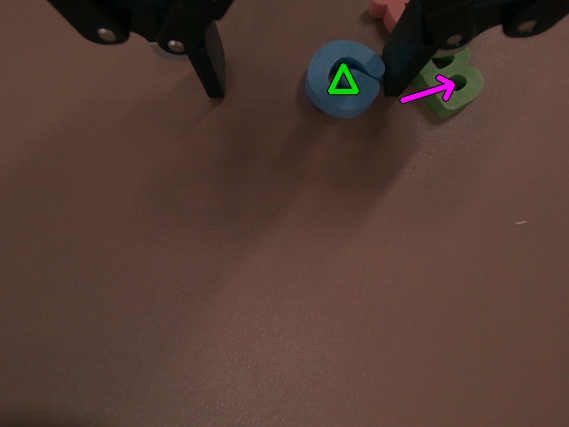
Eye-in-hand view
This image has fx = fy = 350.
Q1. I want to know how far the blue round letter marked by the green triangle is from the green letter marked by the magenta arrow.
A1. 48 mm

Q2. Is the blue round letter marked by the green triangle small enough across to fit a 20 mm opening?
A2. no

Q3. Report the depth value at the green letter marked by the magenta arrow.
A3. 145 mm

